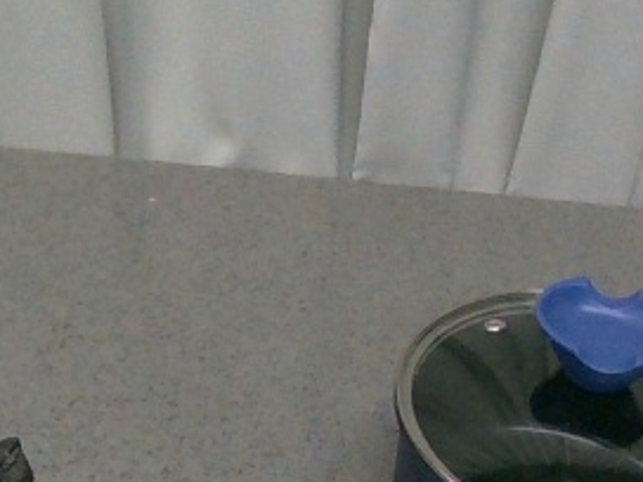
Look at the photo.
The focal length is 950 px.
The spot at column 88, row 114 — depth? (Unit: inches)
Roughly 30.2 inches.

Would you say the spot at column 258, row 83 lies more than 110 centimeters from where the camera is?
No

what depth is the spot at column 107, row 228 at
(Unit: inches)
It's 26.9 inches away.

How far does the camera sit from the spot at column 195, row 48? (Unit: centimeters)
Somewhere near 73.4 centimeters.

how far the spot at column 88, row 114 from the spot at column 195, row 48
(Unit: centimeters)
My estimate is 10.6 centimeters.

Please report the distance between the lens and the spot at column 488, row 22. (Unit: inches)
27.7 inches, roughly.

